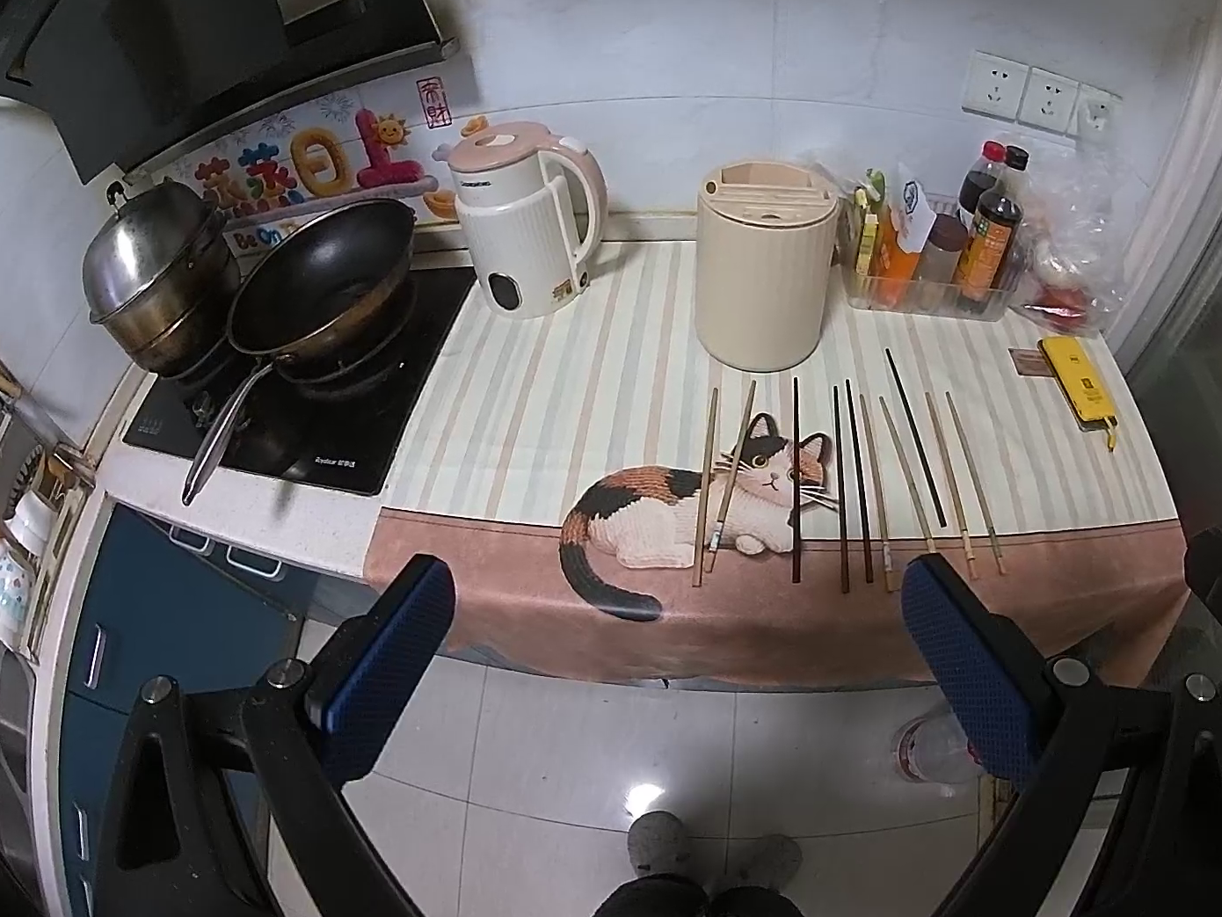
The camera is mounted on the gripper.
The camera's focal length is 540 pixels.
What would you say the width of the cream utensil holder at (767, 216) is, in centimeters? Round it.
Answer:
~13 cm
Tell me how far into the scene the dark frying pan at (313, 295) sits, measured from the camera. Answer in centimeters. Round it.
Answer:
~63 cm
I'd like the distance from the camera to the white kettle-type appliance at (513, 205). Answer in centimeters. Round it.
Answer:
~54 cm
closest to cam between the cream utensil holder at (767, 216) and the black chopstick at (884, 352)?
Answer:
the cream utensil holder
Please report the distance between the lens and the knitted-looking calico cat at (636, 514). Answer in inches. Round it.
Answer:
~19 in
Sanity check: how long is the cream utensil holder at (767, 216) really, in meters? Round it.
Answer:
~0.22 m
